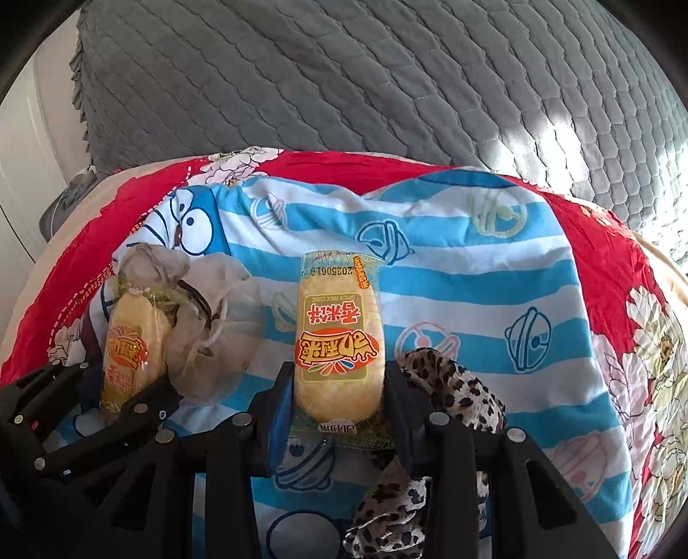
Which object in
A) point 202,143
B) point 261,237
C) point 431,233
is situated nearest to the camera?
point 431,233

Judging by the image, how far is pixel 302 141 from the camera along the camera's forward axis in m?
0.348

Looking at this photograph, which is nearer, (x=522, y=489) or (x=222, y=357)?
(x=522, y=489)

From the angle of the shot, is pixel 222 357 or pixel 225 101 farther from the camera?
pixel 225 101

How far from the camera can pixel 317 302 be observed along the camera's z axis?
122 millimetres

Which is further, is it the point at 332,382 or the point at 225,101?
the point at 225,101

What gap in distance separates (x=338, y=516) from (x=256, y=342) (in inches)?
4.15

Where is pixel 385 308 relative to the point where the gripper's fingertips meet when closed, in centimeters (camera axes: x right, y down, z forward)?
(2.8, -3.1, 3.2)

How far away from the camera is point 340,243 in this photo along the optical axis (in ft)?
0.568

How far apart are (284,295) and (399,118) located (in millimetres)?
308

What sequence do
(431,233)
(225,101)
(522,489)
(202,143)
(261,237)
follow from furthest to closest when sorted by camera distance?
1. (202,143)
2. (225,101)
3. (261,237)
4. (431,233)
5. (522,489)

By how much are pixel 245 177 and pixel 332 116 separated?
0.541 feet

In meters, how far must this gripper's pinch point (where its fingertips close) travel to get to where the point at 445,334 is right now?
0.067

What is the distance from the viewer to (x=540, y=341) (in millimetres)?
117

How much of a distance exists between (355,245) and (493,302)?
3.89 inches

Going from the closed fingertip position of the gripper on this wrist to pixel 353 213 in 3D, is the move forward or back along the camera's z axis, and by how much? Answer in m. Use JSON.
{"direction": "forward", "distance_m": 0.032}

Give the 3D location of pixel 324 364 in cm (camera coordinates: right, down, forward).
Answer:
(-0.6, 2.6, 10.5)

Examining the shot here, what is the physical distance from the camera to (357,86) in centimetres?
27.5

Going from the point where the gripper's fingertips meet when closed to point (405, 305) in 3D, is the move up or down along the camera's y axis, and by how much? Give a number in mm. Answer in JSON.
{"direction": "up", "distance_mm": 33}

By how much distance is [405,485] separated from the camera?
2.99 inches

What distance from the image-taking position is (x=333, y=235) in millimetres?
172

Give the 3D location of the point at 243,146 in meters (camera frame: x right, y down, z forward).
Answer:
(-0.156, -0.253, 0.359)

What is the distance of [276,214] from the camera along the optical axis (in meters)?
0.177

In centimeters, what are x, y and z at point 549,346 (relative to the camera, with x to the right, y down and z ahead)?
(11.5, 2.5, 10.8)

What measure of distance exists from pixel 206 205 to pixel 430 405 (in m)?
0.197

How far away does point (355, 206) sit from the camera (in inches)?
6.38

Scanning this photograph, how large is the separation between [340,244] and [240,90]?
34.4 centimetres
